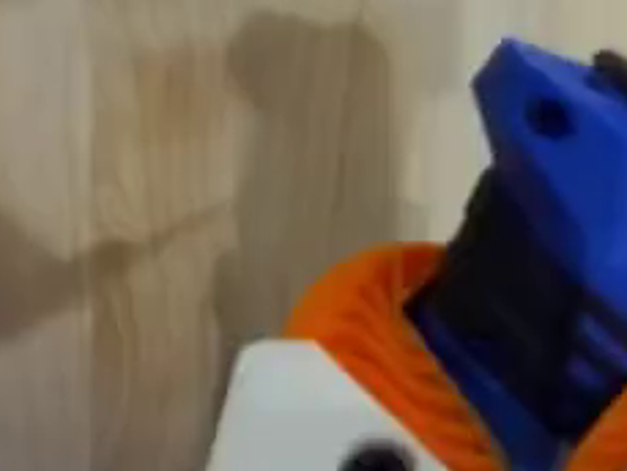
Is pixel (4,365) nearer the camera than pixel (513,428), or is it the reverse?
pixel (513,428)

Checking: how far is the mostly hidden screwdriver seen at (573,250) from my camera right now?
0.157 m

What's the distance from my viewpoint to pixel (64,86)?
0.207 m

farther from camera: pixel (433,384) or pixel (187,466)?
pixel (187,466)

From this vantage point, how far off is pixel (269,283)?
0.251 m

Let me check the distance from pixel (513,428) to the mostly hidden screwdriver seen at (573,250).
0.031 m

